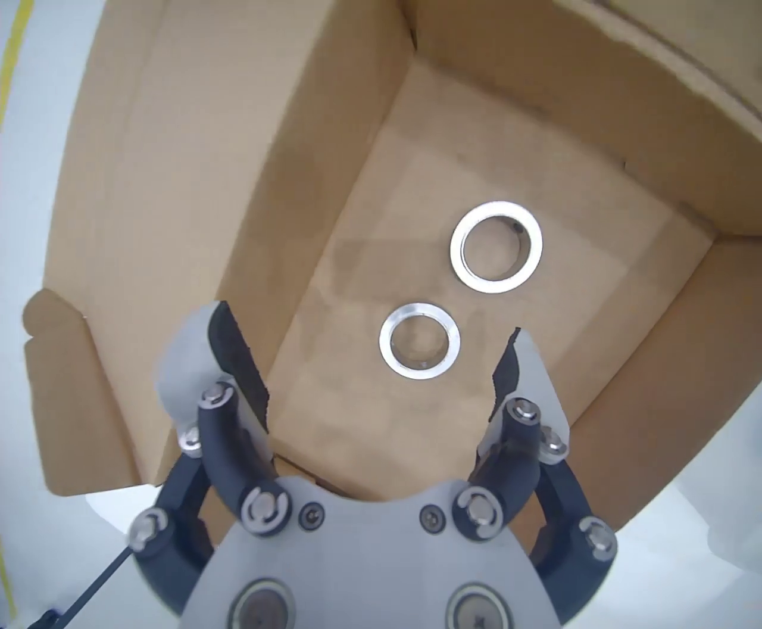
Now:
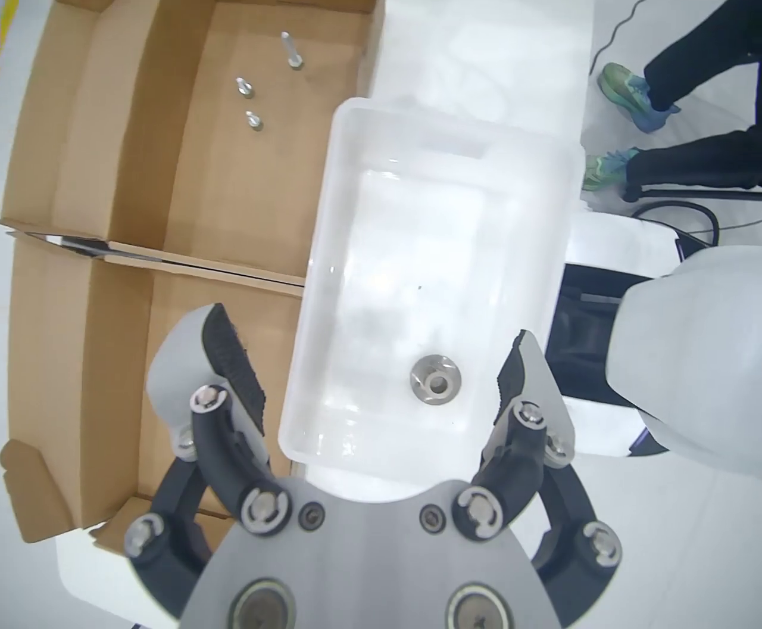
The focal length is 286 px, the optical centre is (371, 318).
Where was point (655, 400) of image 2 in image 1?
out of view
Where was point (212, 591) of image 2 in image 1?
on the gripper
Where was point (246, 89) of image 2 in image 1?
out of view
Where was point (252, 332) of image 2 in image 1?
[568, 248]
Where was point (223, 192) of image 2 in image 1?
out of view
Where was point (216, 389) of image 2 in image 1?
on the gripper
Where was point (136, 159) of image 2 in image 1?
out of view
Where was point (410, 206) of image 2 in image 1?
out of view
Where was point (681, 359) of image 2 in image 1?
out of view
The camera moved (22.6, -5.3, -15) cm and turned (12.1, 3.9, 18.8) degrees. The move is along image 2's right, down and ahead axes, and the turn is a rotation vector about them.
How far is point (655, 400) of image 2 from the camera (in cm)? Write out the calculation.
Same point in image 1: out of view, so can't triangulate
Depth by eye ≈ 28.0 cm
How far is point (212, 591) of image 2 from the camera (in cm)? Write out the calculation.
Same point in image 1: it moves with the camera, so can't triangulate
Depth by eye ≈ 4.9 cm
